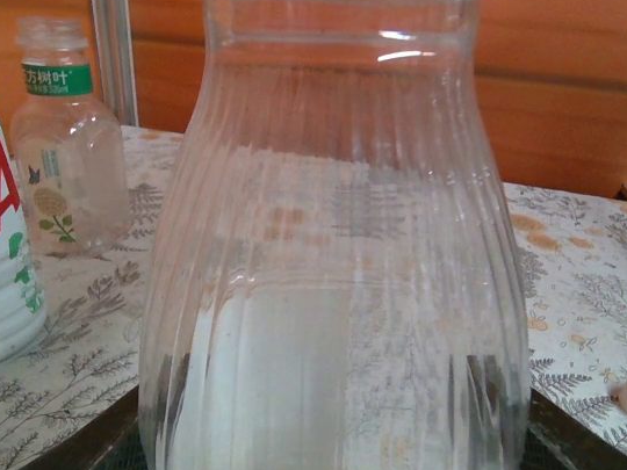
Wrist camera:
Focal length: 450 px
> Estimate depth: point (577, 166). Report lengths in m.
0.578
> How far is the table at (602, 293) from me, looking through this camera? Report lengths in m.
0.343
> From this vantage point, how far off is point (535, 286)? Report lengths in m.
0.345
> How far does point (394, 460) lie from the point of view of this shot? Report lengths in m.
0.061
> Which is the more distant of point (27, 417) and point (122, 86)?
point (122, 86)
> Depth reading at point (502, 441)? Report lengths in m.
0.063
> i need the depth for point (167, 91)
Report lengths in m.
0.677
